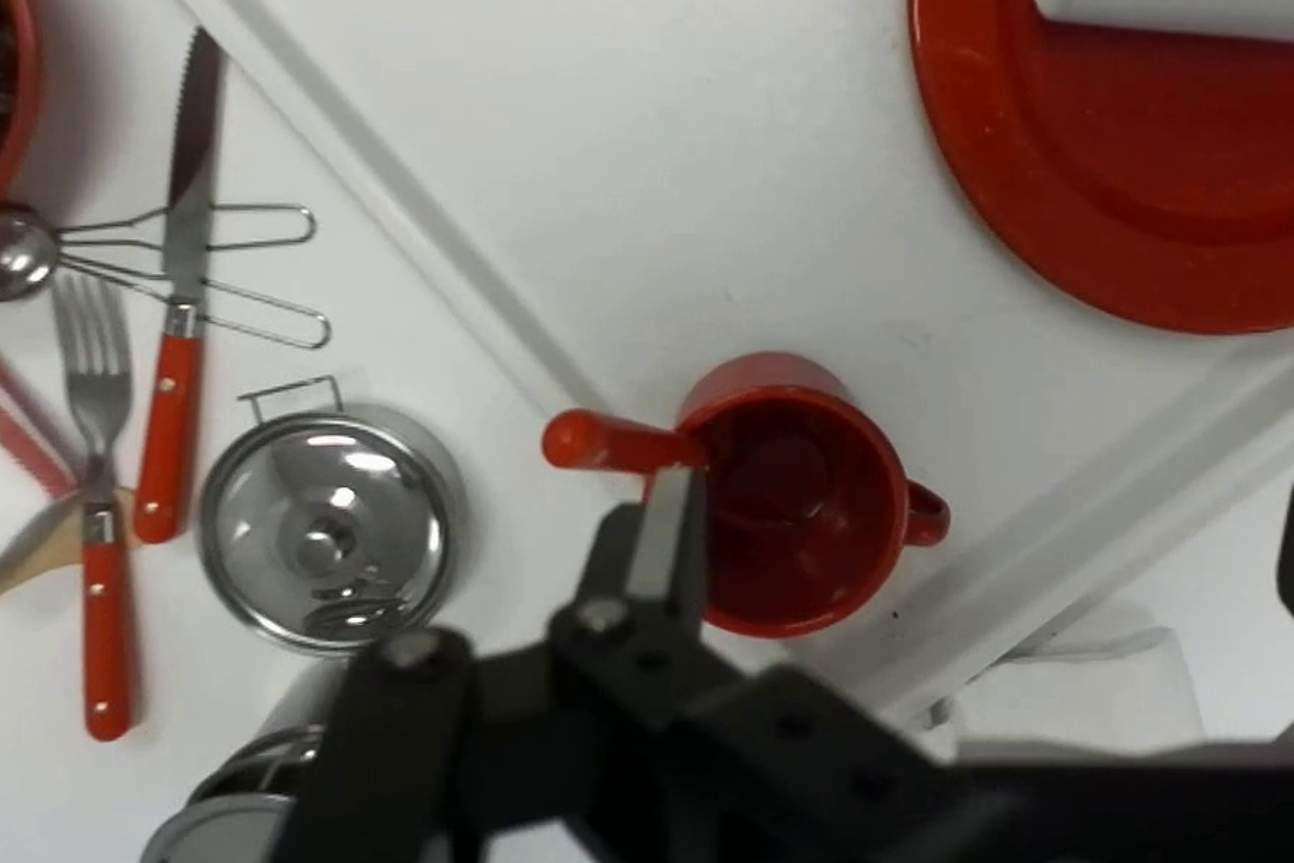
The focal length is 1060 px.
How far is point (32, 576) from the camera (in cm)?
43.2
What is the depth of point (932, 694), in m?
0.436
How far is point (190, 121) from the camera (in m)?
0.395
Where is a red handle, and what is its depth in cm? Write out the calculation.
Location: (166, 473)
Endpoints: (155, 542), (187, 338)
Size in pixels = sqrt((187 - 155)^2 + (542 - 338)^2) = 206 px
Actual size ≈ 8.2 cm
Depth = focal length * actual size / size in pixels = 1060 * 8.2 / 206 = 42.2 cm
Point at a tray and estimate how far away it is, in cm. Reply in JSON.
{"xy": [578, 52], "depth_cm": 39.8}
